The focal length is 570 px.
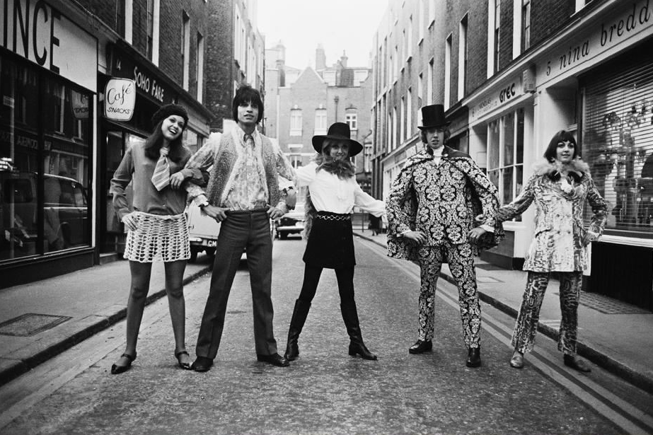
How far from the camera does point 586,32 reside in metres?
9.07

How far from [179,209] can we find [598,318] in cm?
484

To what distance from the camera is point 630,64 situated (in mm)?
8090

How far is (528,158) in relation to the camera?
11.9 meters

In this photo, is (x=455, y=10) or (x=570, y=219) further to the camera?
(x=455, y=10)

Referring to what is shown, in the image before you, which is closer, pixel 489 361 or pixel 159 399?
pixel 159 399

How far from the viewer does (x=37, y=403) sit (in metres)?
3.65

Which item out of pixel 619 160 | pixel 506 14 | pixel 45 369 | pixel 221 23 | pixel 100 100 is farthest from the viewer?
pixel 221 23

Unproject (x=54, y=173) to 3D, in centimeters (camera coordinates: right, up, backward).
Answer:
(-455, 73, -965)

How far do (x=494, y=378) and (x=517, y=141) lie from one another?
937 centimetres

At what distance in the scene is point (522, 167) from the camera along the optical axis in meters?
12.4

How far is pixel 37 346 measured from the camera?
4778 mm

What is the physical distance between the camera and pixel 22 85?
8.61 metres

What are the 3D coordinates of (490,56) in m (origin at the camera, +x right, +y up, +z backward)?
(4.21, 4.12, -14.73)

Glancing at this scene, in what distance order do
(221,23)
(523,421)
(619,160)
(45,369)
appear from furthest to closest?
(221,23)
(619,160)
(45,369)
(523,421)

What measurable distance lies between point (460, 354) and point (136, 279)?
109 inches

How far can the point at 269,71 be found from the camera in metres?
57.5

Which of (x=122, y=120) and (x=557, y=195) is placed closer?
(x=557, y=195)

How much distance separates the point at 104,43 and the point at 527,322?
32.6 ft

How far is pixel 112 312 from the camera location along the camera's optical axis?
630cm

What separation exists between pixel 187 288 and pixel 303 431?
6464 millimetres

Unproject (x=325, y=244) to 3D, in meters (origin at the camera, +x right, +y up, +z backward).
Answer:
(-0.01, -0.21, -4.59)

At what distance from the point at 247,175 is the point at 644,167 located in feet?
19.5
